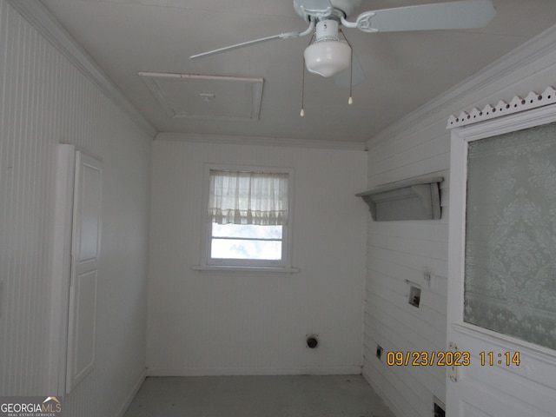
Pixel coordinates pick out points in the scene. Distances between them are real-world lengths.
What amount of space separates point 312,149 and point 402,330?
2.04 metres

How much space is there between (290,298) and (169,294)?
1.26 metres

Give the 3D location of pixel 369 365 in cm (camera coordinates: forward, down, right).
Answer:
(399, 159, 93)

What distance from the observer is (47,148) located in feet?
6.14

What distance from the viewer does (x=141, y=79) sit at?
99.4 inches

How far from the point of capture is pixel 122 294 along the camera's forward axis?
313cm

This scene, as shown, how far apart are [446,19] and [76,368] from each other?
242 centimetres

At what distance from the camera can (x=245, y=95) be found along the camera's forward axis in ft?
9.16

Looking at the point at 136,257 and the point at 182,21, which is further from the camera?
the point at 136,257

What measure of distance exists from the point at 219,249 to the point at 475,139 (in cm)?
282

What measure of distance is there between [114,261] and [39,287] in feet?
3.48

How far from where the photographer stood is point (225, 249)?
4.17 meters

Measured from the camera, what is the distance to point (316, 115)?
10.6 feet

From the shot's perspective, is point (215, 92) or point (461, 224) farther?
point (215, 92)

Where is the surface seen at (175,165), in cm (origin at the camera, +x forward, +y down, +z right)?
(411, -45, -108)

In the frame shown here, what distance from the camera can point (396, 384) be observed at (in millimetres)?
3330

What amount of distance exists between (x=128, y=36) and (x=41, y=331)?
1484 millimetres

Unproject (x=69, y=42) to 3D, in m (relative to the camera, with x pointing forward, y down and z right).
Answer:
(1.95, -0.83, -1.03)

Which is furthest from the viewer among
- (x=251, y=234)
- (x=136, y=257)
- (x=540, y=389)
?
(x=251, y=234)

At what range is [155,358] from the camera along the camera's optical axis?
4027 millimetres

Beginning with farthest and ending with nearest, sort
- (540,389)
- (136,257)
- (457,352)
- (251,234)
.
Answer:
(251,234)
(136,257)
(457,352)
(540,389)

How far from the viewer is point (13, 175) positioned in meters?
1.59

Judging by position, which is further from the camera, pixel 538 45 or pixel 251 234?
pixel 251 234
